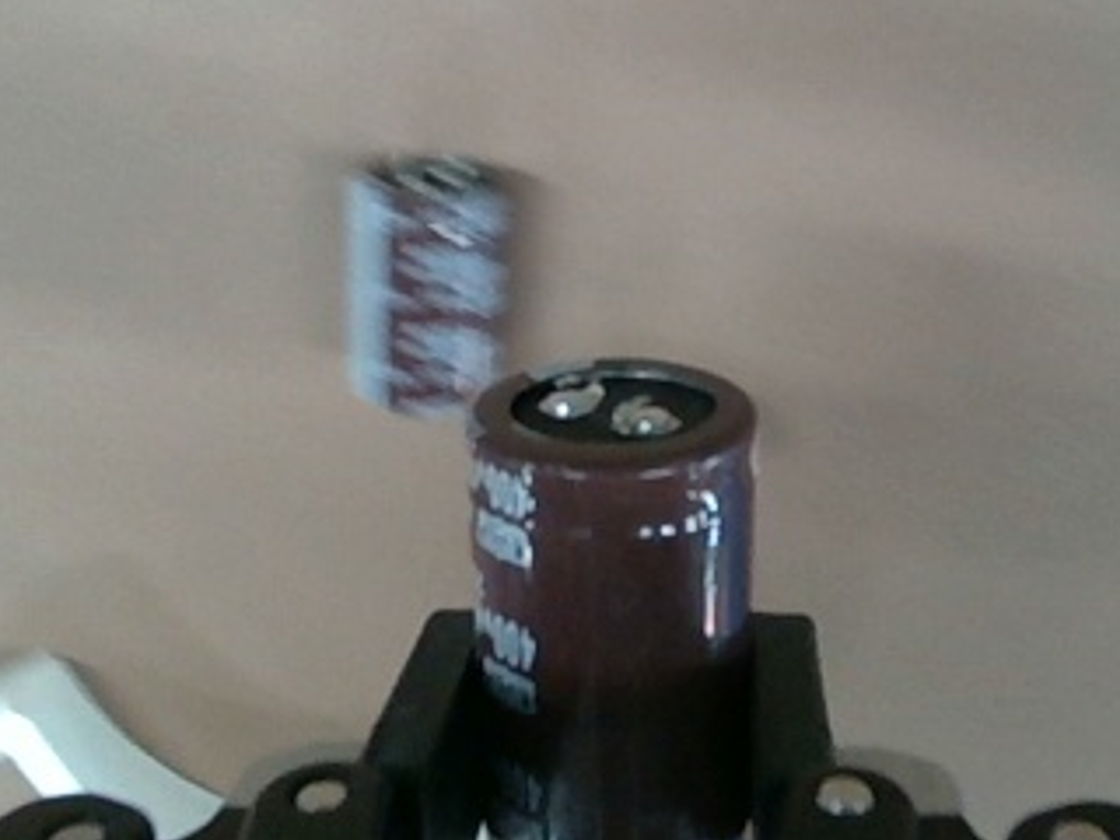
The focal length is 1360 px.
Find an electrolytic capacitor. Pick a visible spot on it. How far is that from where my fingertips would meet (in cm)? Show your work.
Where the fingertips would meet: pixel (615, 737), depth ≈ 16.4 cm
Electrolytic capacitor: pixel (610, 656), depth ≈ 13.4 cm
Ahead = object depth − fingertip depth = 13.4 − 16.4 = -3.0 cm
Right of the fingertips ≈ 0.1 cm
Down from the fingertips ≈ -2.0 cm
Total distance = √(ahead² + right² + down²) = √((-3.0)² + 0.1² + (-2.0)²) = 3.6 cm
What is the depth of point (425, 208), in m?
0.259
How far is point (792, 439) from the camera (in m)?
0.304
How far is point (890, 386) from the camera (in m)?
0.301
